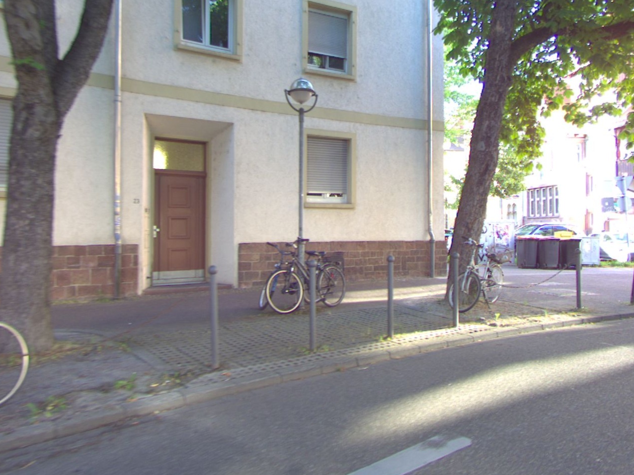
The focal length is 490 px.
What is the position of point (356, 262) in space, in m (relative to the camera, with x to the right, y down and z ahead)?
(0.94, 0.57, 11.97)

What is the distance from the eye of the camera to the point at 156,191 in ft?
33.6

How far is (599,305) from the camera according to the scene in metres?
8.99

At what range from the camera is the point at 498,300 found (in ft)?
30.0

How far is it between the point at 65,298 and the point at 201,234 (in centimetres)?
316

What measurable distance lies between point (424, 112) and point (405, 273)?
404cm

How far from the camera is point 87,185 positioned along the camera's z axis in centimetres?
872

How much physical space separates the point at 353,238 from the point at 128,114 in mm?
5755

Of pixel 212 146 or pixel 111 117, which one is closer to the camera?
pixel 111 117

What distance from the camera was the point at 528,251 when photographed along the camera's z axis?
56.1 ft

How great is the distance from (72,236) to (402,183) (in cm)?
776

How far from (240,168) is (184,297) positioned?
3.00m

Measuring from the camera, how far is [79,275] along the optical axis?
863 cm

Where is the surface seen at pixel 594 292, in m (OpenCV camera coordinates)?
(5.84, 1.11, 10.71)

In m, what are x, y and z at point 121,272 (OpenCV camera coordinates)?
(-3.59, 0.61, 8.95)

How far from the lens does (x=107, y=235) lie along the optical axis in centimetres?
898

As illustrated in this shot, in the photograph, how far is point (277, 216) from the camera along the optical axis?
11007 millimetres

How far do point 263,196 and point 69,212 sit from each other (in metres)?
3.94

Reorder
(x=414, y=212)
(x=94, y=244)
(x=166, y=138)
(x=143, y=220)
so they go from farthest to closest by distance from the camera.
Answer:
(x=414, y=212)
(x=166, y=138)
(x=143, y=220)
(x=94, y=244)

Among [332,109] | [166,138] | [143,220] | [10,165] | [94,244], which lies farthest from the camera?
[332,109]

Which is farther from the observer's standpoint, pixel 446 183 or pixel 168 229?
pixel 446 183

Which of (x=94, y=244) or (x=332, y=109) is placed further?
(x=332, y=109)

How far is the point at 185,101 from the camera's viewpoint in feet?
32.1
